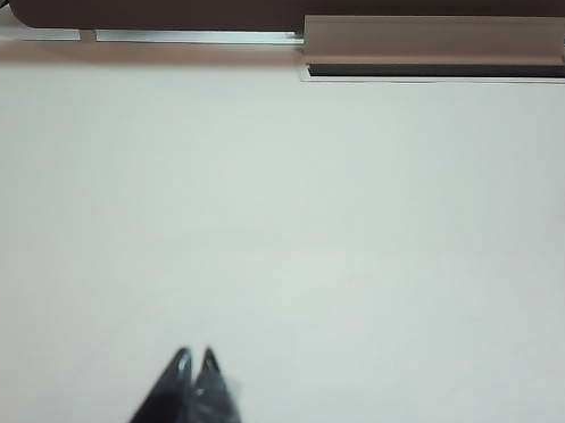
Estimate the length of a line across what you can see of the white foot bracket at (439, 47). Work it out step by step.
True size ≈ 37.6 cm
Opposite edges: (302, 46), (564, 48)
Size in pixels = √((564 - 302)² + (48 - 46)²) = 262 px
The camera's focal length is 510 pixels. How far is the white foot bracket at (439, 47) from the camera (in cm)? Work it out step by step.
Depth = focal length · true size / size in pixels = 510 · 37.6 / 262 = 73.2 cm
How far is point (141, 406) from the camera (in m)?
0.257
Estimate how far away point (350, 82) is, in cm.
65.3
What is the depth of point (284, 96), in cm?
61.2
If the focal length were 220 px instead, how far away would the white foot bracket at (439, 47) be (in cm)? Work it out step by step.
Depth = focal length · true size / size in pixels = 220 · 37.6 / 262 = 31.6 cm
